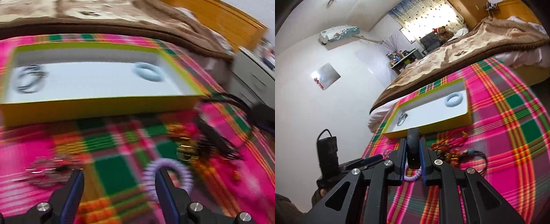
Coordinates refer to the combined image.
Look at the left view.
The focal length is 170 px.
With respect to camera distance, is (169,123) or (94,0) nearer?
(169,123)

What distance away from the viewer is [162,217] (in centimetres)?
13.6

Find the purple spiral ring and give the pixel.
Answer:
(181,174)

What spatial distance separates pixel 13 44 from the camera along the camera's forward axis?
27.1 centimetres

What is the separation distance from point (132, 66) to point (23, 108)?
0.215 metres

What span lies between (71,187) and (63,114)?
0.101 m

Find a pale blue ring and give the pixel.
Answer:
(149, 71)

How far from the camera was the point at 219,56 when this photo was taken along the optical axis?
0.835 metres

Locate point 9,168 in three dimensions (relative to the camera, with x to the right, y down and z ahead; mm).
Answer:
(-115, 49, 119)

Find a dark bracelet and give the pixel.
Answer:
(31,78)

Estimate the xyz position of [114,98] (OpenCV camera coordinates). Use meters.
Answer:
(-0.024, -0.014, 0.186)

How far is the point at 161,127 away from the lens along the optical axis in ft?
0.730

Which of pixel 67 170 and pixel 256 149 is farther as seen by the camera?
pixel 256 149

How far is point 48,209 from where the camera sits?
0.211ft

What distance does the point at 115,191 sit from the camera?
0.143 metres

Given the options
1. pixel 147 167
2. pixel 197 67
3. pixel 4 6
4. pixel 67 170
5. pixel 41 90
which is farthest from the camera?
pixel 4 6

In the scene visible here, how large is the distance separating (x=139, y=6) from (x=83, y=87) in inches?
56.70

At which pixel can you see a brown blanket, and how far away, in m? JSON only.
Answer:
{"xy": [79, 7], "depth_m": 0.894}

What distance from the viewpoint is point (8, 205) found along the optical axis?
0.096m

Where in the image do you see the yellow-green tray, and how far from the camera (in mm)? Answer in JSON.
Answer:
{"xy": [93, 106], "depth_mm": 182}

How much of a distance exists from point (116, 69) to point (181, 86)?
11.8cm

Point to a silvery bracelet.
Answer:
(49, 174)

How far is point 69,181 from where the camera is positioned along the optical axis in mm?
93
